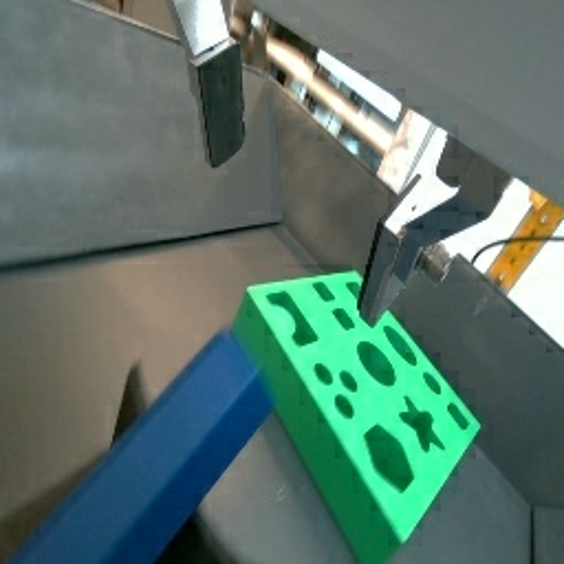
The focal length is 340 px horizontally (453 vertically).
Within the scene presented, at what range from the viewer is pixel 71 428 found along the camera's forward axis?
254 millimetres

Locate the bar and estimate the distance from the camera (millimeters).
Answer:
(170, 454), 170 millimeters

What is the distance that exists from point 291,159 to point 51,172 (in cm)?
39.9

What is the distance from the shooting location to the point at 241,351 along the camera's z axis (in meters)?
0.19

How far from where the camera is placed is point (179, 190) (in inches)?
18.18

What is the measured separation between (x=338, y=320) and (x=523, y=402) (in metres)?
0.27

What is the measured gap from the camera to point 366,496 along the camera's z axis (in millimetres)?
287

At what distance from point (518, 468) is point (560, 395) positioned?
9.2 centimetres

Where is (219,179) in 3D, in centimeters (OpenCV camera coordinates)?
(-8.6, -11.7, 52.2)

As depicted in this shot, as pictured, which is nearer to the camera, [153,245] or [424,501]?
[424,501]

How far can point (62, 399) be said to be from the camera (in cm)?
26.4

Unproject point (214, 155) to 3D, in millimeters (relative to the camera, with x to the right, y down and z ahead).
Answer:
(-28, -44, 161)

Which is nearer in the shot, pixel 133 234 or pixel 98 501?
pixel 98 501

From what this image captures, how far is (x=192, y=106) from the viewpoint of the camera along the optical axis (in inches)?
19.38

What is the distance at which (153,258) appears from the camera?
414 millimetres

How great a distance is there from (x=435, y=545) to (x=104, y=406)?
1.098ft

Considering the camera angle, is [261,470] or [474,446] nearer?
[261,470]

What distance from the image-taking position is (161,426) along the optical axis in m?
0.17
